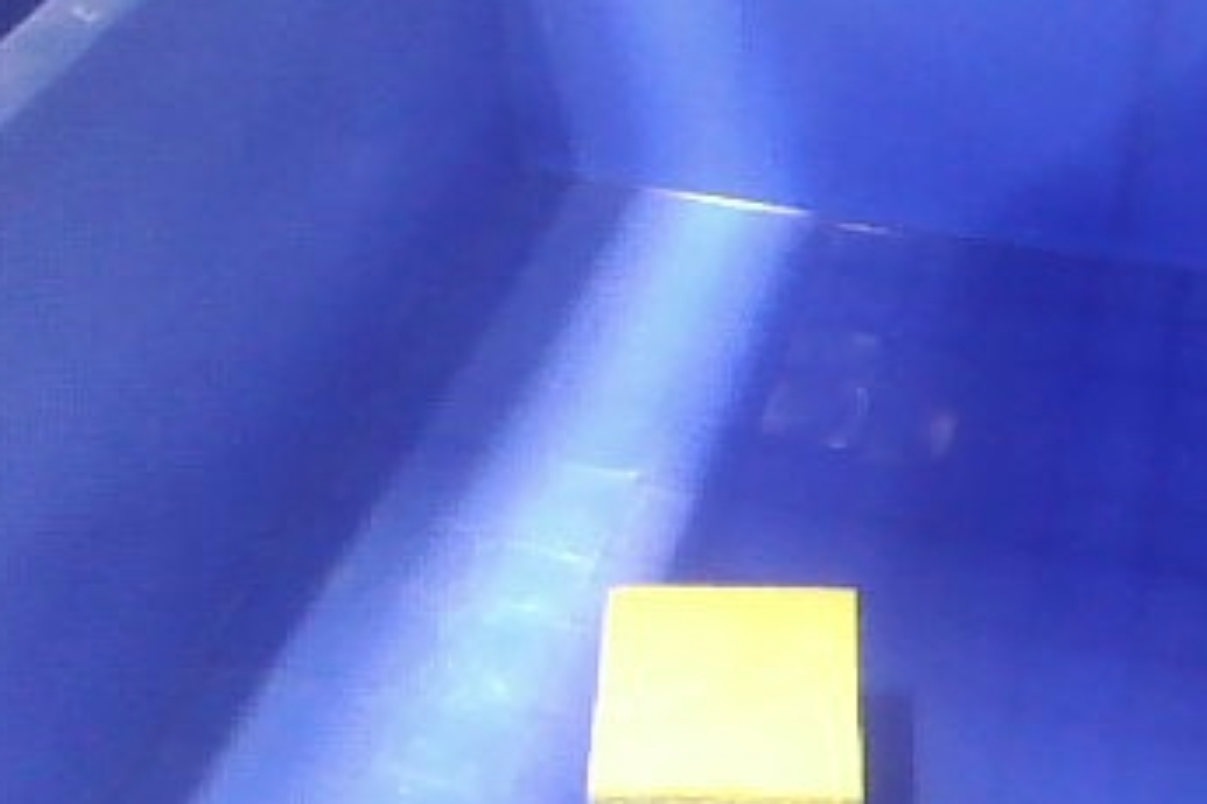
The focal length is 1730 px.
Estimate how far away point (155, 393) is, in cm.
40.8
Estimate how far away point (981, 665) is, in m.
0.460
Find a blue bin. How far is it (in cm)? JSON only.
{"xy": [120, 414], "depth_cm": 39.6}
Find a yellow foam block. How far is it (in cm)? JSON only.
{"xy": [722, 711], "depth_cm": 36.9}
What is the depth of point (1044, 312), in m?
0.579
